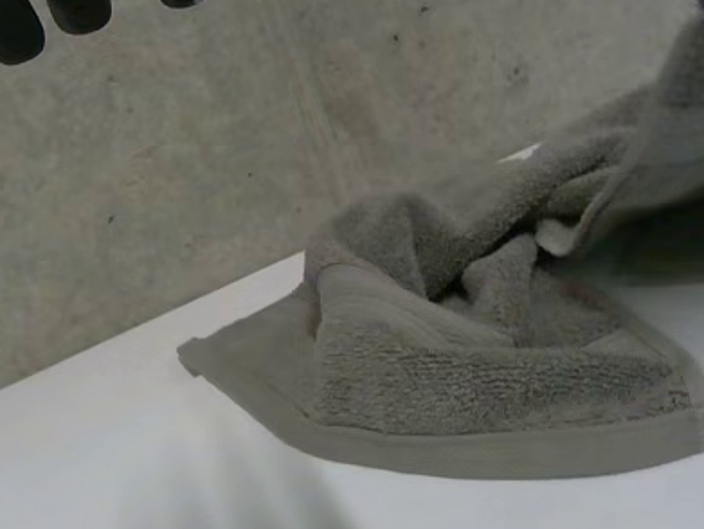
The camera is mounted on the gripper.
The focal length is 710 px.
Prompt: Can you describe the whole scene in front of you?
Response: A crumpled grey terry towel lies on a smooth white surface, with part of it rising towards the right edge of the view. Beyond the white edge is a mottled grey-brown floor or ground, and some dark rounded shapes poke in at the top left corner.

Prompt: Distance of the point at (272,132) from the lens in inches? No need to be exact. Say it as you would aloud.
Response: Twenty-five inches.

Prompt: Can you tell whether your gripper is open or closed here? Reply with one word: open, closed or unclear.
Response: Unclear

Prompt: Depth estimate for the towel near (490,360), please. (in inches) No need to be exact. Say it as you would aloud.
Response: Thirteen inches.

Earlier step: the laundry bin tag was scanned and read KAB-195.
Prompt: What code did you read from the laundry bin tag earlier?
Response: The laundry bin tag read KAB-195.

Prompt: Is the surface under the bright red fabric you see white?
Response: The surface is white, but the fabric is grey.

